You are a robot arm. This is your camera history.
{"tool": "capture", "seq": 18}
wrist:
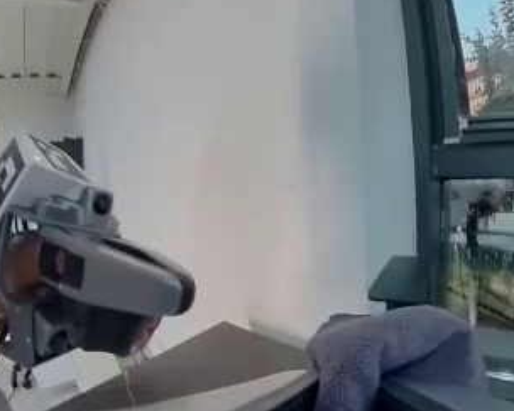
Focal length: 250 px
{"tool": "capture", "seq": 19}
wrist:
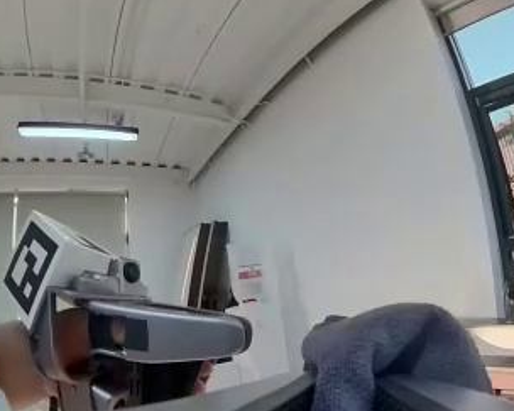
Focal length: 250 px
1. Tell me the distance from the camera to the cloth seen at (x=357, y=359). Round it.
8 centimeters
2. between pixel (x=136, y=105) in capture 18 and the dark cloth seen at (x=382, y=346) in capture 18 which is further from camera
pixel (x=136, y=105) in capture 18
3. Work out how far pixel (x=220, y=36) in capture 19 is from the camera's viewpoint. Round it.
201 centimeters
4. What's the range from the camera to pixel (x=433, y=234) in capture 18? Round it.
46 centimeters
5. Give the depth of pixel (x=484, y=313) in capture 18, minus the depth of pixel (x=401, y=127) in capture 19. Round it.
-63 centimeters
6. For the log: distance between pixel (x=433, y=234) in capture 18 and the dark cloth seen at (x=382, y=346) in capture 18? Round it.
50 centimeters
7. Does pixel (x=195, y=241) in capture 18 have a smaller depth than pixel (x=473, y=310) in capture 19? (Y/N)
Y
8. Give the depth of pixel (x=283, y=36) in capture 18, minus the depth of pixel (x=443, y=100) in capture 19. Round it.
-63 centimeters
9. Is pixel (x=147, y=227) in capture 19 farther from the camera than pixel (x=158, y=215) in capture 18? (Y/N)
Y
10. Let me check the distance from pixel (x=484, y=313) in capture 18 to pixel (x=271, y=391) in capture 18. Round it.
103 centimeters
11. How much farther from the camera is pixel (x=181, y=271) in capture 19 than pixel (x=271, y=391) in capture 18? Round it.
342 centimeters
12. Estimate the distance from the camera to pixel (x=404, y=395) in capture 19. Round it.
6 centimeters
